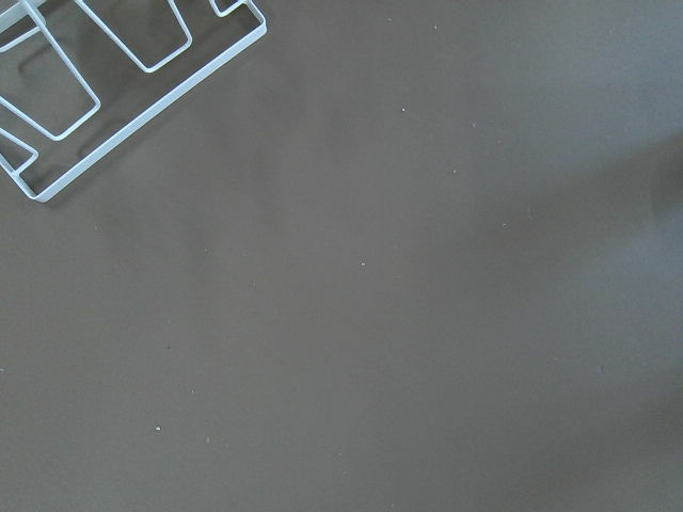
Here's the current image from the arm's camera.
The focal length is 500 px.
[request] So how far away from us is the point at [196, 357] in this picture, in centimetres? A rough figure will do. Don't use digits.
[reply] thirty-eight centimetres
[request] Tell me the distance from the camera to the point at [177, 184]. (Unit: centimetres) A rough figure will do. Don't use digits.
[reply] thirty-nine centimetres
[request] How far off is the point at [196, 357] from the point at [263, 266], in centimetres? A rough figure will do. Don't use digits.
[reply] nine centimetres
[request] How far into the scene is the point at [451, 489], counting from the camera, in centimetres? A rough figure will do. Don't use digits.
[reply] thirty-nine centimetres
[request] The point at [263, 266] — depth, in centimetres? A rough figure will do. Don't use digits.
[reply] thirty-nine centimetres
[request] Give the depth of the point at [371, 160] relative to the camera. (Unit: centimetres) A rough figure will do. Don't use digits.
[reply] forty centimetres
